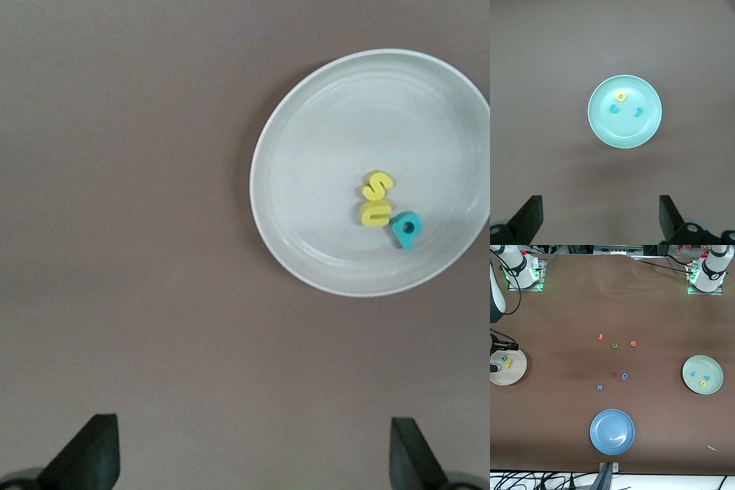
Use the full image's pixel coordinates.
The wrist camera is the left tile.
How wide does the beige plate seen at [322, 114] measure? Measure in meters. 0.199 meters.
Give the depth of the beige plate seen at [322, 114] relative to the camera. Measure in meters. 0.349 meters.
